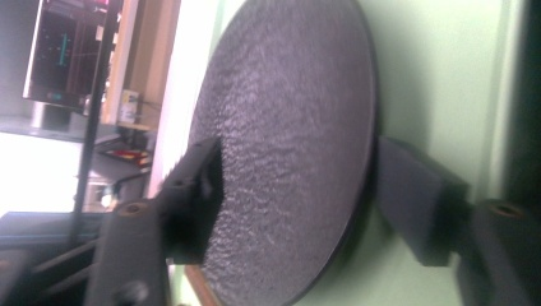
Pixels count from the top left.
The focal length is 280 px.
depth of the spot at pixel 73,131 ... 3920 millimeters
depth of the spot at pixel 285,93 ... 185 millimeters
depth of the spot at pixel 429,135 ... 92 millimeters
